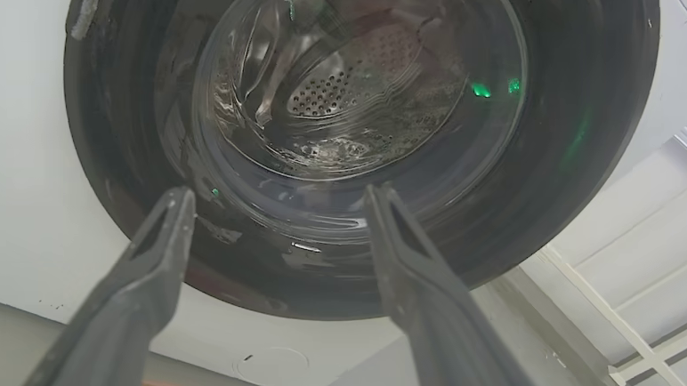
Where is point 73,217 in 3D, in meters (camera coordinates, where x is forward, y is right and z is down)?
(0.431, -0.286, 0.027)

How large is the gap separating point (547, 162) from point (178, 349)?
1.723 feet

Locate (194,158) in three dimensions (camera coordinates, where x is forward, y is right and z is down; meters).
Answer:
(0.415, -0.147, -0.033)

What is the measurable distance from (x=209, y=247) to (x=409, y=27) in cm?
29.9

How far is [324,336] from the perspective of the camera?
631mm

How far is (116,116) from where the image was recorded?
1.133 feet

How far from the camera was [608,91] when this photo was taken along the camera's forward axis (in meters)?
0.40

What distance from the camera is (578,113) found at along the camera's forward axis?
0.42 metres

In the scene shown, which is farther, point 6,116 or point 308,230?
point 308,230

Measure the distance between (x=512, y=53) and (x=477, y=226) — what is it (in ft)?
0.60

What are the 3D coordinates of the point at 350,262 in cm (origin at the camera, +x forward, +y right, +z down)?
(50.8, 0.7, 8.0)

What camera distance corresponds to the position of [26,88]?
1.114 ft

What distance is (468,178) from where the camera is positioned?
47.3 cm

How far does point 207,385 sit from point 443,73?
557 millimetres

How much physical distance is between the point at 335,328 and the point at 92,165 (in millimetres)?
395

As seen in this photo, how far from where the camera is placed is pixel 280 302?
0.51 metres

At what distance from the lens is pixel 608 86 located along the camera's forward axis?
399 mm

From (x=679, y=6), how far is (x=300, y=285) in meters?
0.48

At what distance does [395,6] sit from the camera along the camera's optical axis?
1.280ft
